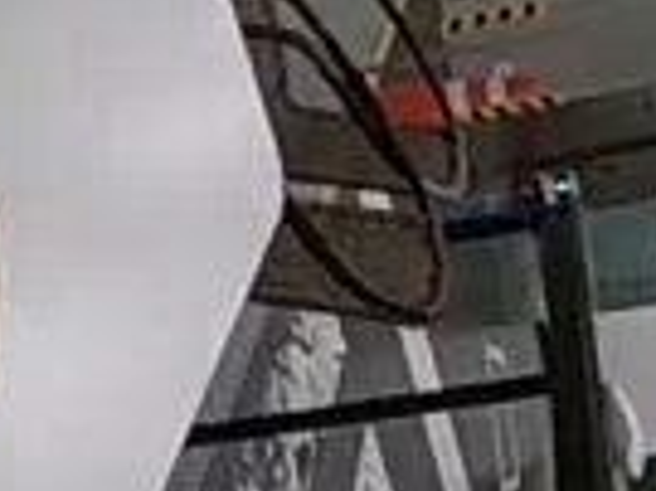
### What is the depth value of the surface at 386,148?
The camera is 1.705 m from the surface at 386,148.

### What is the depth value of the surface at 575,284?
The camera is 1.436 m from the surface at 575,284.

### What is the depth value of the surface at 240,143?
The camera is 0.573 m from the surface at 240,143.

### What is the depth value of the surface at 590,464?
The camera is 1.071 m from the surface at 590,464.

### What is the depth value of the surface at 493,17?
The camera is 6.971 m from the surface at 493,17.

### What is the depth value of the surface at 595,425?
The camera is 1.116 m from the surface at 595,425.

